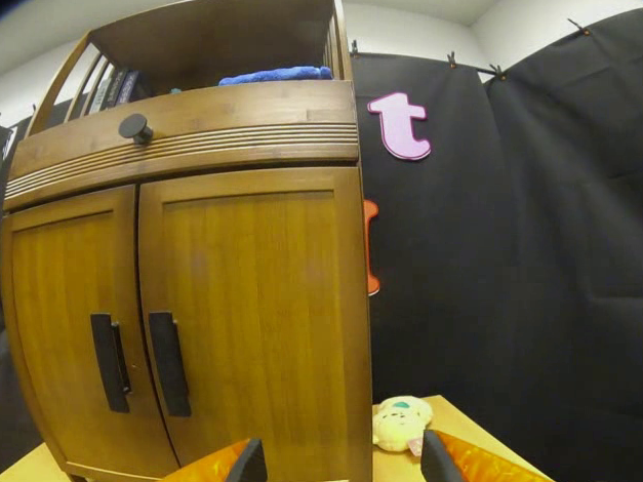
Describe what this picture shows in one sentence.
A wooden cabinet with two doors and dark handles stands on a light wooden surface beside a small pale plush toy, with black cloth hung behind it, a pink letter t on the cloth, and gripper fingers at the bottom edge.
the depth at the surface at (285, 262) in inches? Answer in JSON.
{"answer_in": 15.3}
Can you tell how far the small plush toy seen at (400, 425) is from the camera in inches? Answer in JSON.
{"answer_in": 25.0}
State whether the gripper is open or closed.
The gripper is open.
